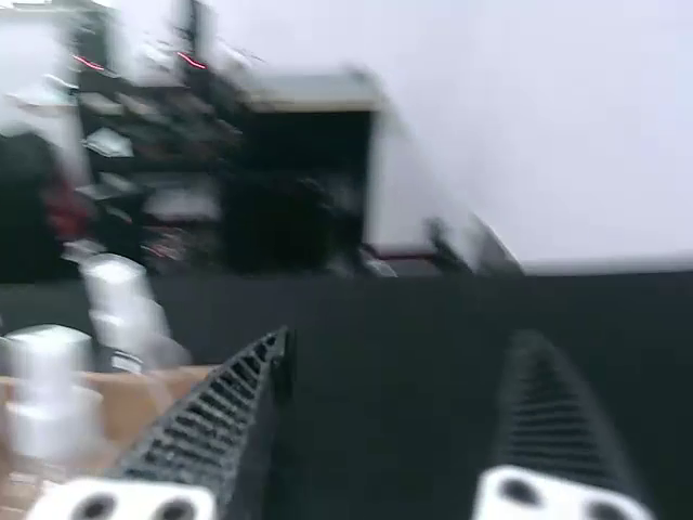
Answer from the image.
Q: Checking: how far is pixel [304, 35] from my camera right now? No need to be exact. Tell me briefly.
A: It's about 5 feet away.
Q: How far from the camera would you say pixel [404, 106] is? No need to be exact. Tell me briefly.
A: 5 feet or so.
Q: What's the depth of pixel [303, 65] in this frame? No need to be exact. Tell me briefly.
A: Depth: 5 feet.
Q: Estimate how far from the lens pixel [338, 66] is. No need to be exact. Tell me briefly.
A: Depth: 5 feet.
